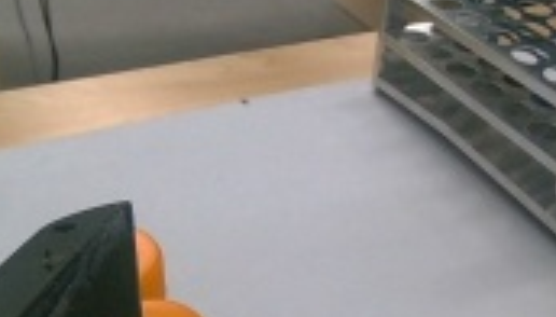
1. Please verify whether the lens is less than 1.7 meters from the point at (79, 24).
no
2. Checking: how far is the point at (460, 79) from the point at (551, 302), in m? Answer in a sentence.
The estimated distance from the point at (551, 302) to the point at (460, 79) is 0.138 meters.
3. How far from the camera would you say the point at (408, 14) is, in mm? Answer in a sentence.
The point at (408, 14) appears at a camera distance of 415 millimeters.
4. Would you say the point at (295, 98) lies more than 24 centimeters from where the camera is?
yes
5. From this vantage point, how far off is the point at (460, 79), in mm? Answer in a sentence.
The point at (460, 79) lies at roughly 387 millimeters from the camera.
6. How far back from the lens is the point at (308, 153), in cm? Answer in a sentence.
The estimated depth of the point at (308, 153) from the camera is 39.9 centimeters.
